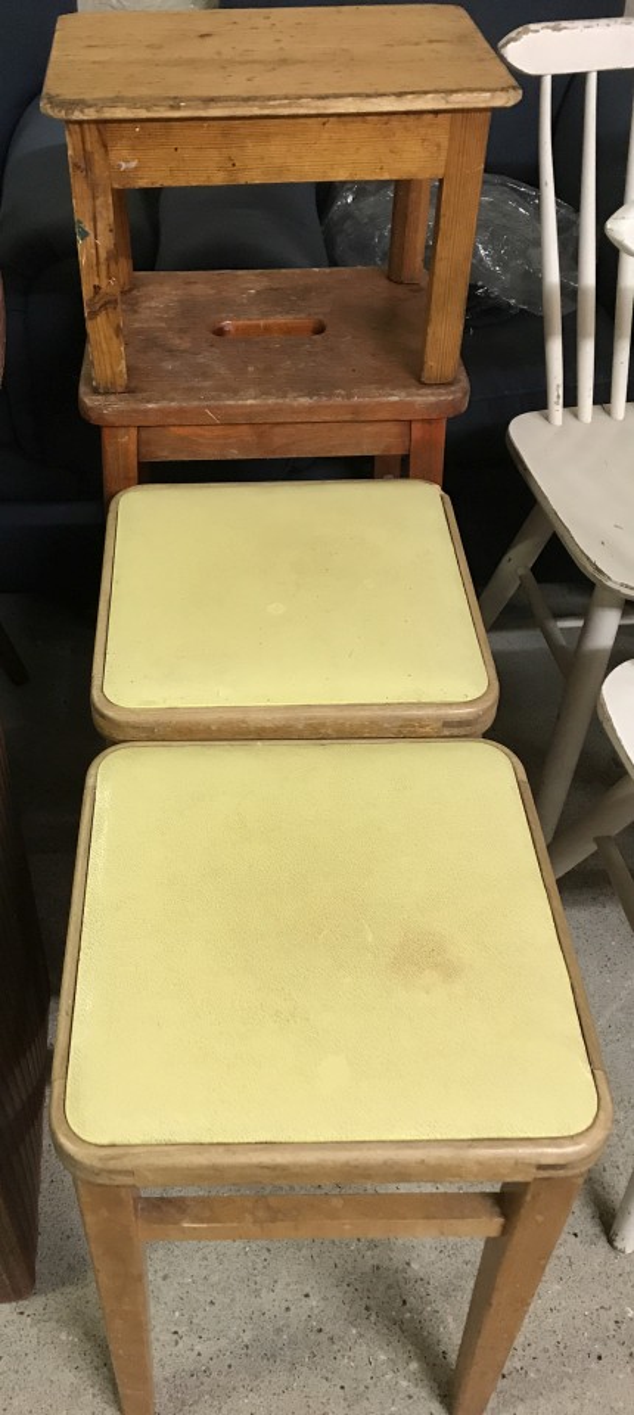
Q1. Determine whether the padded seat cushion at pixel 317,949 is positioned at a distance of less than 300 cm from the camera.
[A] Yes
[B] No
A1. A

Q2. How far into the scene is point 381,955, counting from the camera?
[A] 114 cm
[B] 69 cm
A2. A

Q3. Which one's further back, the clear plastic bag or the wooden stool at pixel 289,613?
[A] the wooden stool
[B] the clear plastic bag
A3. B

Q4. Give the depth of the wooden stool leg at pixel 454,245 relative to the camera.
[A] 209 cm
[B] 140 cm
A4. B

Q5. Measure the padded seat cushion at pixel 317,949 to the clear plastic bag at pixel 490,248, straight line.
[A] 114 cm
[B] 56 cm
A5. A

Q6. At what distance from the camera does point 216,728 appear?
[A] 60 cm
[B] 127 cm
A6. B

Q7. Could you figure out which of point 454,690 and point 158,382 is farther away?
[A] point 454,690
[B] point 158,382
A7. B

